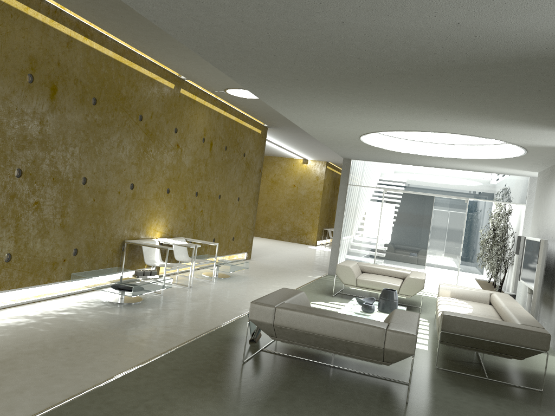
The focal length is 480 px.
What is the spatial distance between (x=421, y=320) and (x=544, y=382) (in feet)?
8.73

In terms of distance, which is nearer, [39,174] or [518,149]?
[39,174]

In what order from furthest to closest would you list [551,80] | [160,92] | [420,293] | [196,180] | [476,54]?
[420,293], [196,180], [160,92], [551,80], [476,54]

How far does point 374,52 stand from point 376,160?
7254 mm

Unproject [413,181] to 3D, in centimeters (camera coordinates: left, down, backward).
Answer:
(-300, -58, -1059)

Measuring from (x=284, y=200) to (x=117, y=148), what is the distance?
1269 centimetres

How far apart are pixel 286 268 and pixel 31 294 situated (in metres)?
6.39

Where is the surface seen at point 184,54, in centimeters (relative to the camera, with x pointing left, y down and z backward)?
(126, -206, -646)

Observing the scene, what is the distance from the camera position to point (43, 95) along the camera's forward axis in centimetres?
523

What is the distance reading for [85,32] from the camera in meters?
5.70

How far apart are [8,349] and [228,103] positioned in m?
6.44

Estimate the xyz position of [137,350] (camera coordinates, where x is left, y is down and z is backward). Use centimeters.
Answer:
(127, 130, -436)

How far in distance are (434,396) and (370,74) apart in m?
2.85

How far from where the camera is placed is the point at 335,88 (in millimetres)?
4769

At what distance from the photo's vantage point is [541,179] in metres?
8.72

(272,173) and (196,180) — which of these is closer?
(196,180)

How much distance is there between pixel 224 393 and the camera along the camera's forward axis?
3670 millimetres

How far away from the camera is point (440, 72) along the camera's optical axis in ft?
12.6

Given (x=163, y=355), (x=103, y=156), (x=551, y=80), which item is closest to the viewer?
(x=551, y=80)

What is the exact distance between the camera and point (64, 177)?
568 centimetres

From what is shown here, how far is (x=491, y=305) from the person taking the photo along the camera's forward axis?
717 centimetres

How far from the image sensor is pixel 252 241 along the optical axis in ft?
39.1

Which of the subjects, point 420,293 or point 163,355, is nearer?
point 163,355
